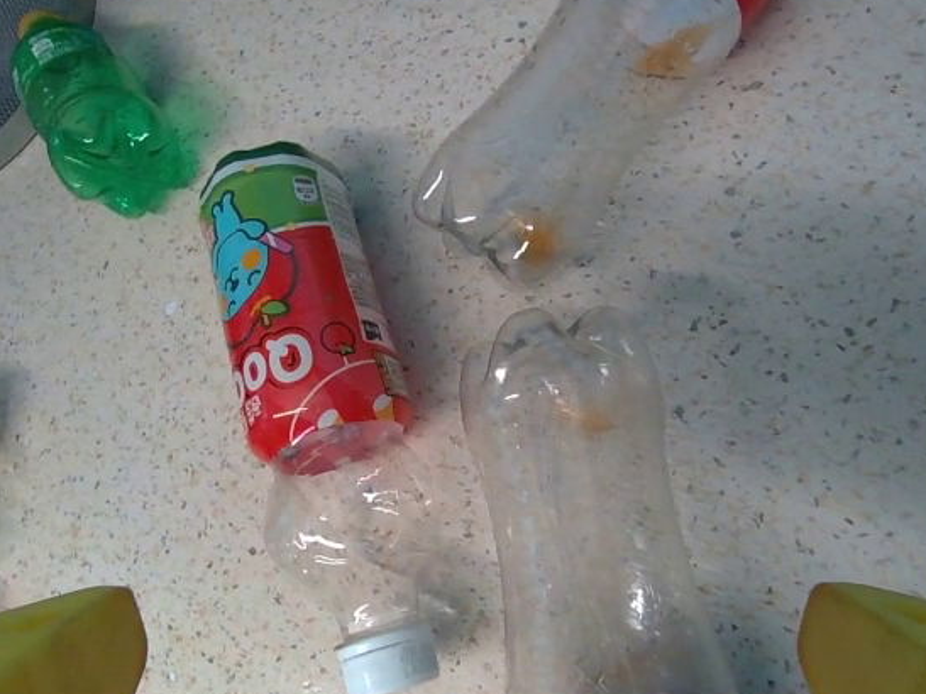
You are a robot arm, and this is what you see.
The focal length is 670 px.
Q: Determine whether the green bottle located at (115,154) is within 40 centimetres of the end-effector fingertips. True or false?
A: true
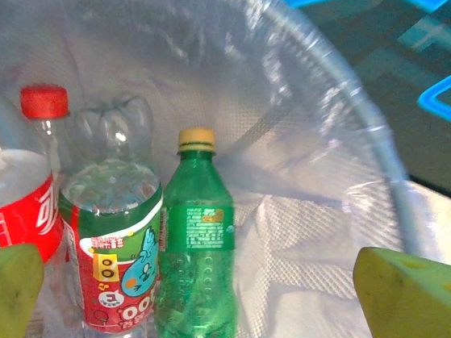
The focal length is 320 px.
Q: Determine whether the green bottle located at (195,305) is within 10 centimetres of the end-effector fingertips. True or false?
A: false
